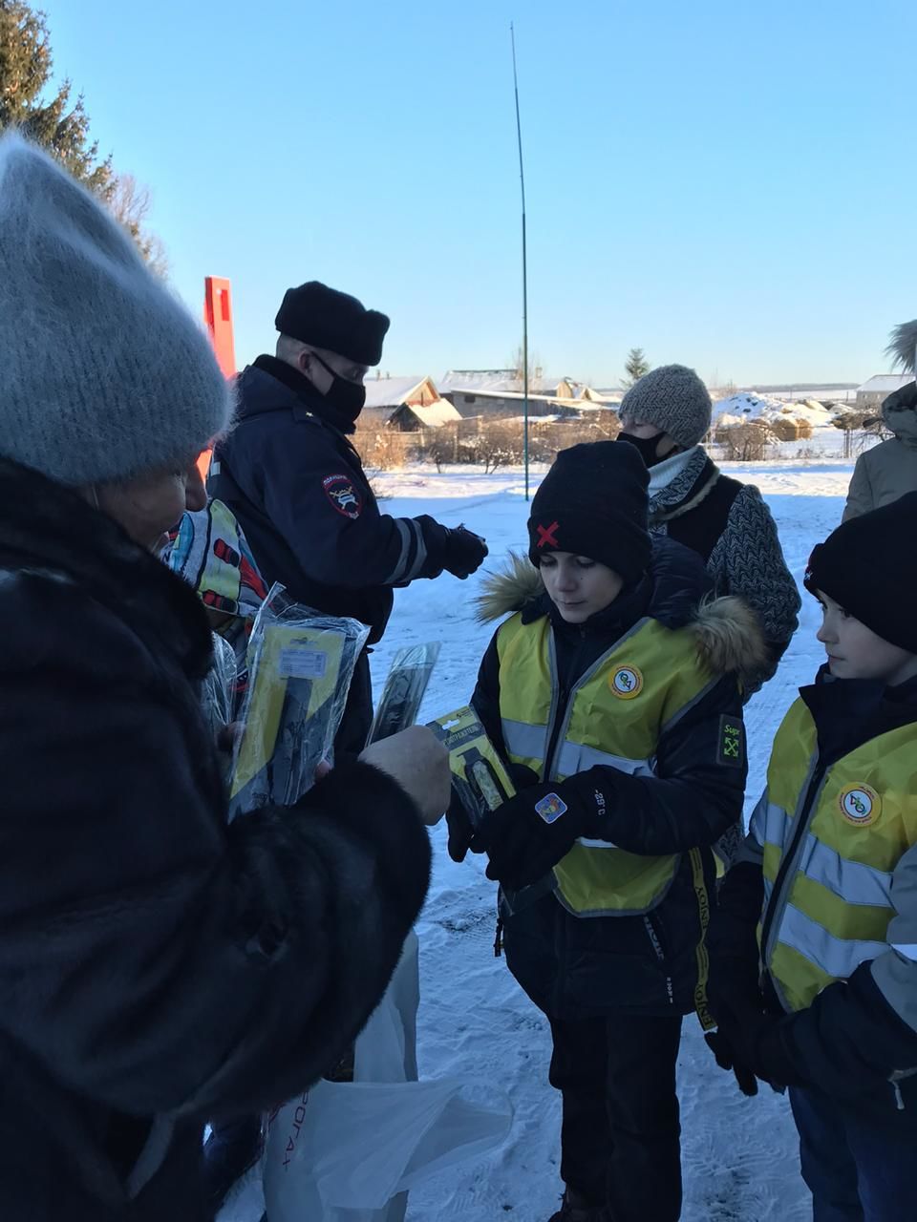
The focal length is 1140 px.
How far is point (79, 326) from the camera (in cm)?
121.1
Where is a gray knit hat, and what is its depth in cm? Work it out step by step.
Location: (671, 404)
Edges: (629, 389), (710, 418)
Apparent size = √((710 - 629)² + (418 - 389)²) = 86 px
Actual size ≈ 19.5 cm
Depth = focal length · actual size / apparent size = 1140 · 19.5 / 86 = 258.5 cm
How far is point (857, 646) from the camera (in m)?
1.700
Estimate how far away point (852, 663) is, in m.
1.712
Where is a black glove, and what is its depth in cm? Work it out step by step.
Location: (750, 1025)
Edges: (718, 959), (778, 1085)
Apparent size = √((778 - 718)² + (1085 - 959)²) = 140 px
Actual size ≈ 20.8 cm
Depth = focal length · actual size / apparent size = 1140 · 20.8 / 140 = 169.4 cm
